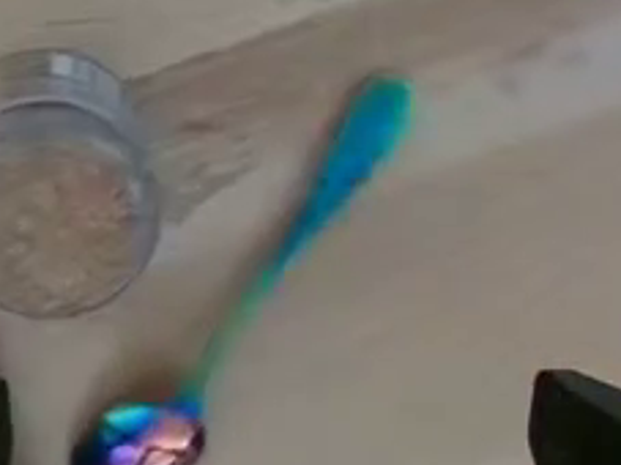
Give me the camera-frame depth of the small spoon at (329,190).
21.8cm
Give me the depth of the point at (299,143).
21.2cm
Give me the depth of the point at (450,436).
25.7cm
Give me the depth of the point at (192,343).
22.7cm
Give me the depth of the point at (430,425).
25.4cm
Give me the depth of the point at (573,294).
24.6cm
